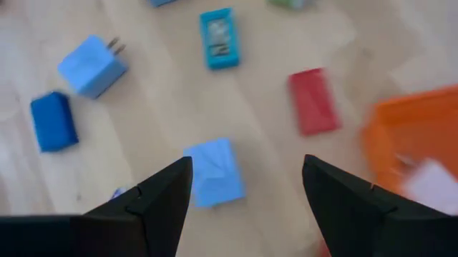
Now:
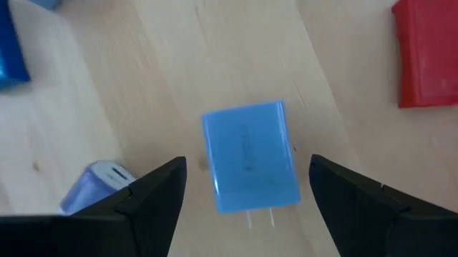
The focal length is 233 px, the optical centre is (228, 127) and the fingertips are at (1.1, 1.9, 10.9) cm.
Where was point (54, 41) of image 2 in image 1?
[95, 117]
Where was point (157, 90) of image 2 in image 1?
[157, 139]
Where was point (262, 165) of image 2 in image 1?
[221, 174]
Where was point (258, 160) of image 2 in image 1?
[219, 171]
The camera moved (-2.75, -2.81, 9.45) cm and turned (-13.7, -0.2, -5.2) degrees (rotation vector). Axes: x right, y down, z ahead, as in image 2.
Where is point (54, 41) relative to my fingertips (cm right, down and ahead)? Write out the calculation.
Match in image 1: (95, 117)
Lens distortion: small
Corrected for the turn = (95, 117) rotated by (13.7, 0.2, 5.2) degrees = (94, 47)
Parallax in x = 94 − 54 = 40 px
Pixels from centre = 94 − 228 = -134 px
Depth = (focal length × move right − pixels from centre × move ahead) / parallax = (233 × (-2.75) − (-134) × 9.45) / 40 = (-640.75 − (-1266.3)) / 40 = 625.55 / 40 = 15.6 cm
Right of the camera = (x − centre x) × depth / focal length = (54 − 228) × 15.6 / 233 = -11.6 cm
Down from the camera = (y − centre y) × depth / focal length = (41 − 127) × 15.6 / 233 = -5.8 cm
From the fingertips = (right, down, depth) − fingertips = (-11.6, -5.8, 15.6) − (1.1, 1.9, 10.9) = (-12.7, -7.7, 4.7) cm
Between the fingers? no
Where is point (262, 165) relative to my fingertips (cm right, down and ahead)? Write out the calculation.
Match in image 1: (221, 174)
Lens distortion: small
Corrected for the turn = (221, 174) rotated by (13.7, 0.2, 5.2) degrees = (220, 117)
Parallax in y = 117 − 165 = -48 px
Pixels from centre = 117 − 127 = -10 px
Depth = (focal length × move down − pixels from centre × move ahead) / parallax = (233 × (-2.81) − (-10) × 9.45) / (-48) = (-654.73 − (-94.5)) / (-48) = -560.23 / (-48) = 11.7 cm
Right of the camera = (x − centre x) × depth / focal length = (262 − 228) × 11.7 / 233 = 1.7 cm
Down from the camera = (y − centre y) × depth / focal length = (165 − 127) × 11.7 / 233 = 1.9 cm
From the fingertips = (right, down, depth) − fingertips = (1.7, 1.9, 11.7) − (1.1, 1.9, 10.9) = (0.6, 0.0, 0.8) cm
Between the fingers? maybe
